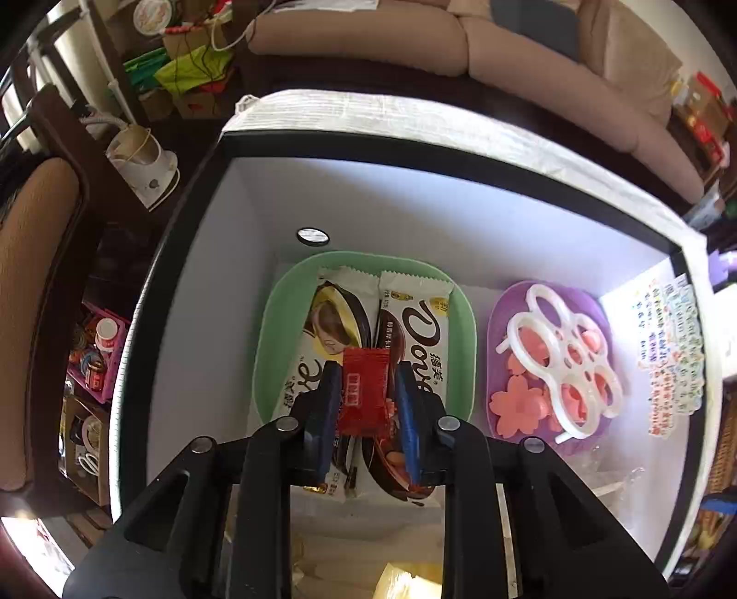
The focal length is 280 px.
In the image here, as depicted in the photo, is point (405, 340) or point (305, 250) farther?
point (305, 250)

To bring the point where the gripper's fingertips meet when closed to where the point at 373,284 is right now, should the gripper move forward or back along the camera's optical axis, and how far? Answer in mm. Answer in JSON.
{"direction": "forward", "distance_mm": 43}

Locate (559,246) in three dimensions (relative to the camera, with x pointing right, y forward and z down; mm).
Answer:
(113, 137, -30)

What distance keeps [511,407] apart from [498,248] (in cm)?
9.5

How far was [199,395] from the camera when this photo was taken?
0.329 ft

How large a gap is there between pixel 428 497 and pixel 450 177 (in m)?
0.149

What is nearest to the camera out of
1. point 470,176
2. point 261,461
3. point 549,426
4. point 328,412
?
point 261,461

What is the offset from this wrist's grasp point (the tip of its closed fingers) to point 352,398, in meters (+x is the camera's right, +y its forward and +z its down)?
(-0.006, 0.001, 0.014)

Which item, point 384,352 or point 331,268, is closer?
point 384,352

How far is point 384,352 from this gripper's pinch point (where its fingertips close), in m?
0.020

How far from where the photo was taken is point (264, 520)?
0.044 m

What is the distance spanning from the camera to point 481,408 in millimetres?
153

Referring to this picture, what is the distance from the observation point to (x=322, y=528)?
4.37 inches

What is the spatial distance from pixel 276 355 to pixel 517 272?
162 mm

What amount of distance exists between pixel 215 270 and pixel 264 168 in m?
0.049

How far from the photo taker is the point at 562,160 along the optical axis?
10.21 inches

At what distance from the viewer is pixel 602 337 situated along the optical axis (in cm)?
16.5

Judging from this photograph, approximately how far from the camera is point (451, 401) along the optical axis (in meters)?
0.147

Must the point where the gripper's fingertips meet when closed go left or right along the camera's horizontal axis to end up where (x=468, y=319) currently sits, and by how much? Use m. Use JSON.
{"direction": "right", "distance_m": 0.064}

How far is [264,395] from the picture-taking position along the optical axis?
0.142m

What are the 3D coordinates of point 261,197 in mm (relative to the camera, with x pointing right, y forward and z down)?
(-51, 126, -49)

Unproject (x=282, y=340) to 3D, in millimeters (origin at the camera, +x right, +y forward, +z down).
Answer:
(-46, 153, 24)

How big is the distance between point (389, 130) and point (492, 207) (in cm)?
19.0

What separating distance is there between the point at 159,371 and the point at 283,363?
7.7cm

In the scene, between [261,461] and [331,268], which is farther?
[331,268]

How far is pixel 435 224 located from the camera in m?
0.140

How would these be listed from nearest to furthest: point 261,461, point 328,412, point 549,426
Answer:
point 261,461
point 328,412
point 549,426
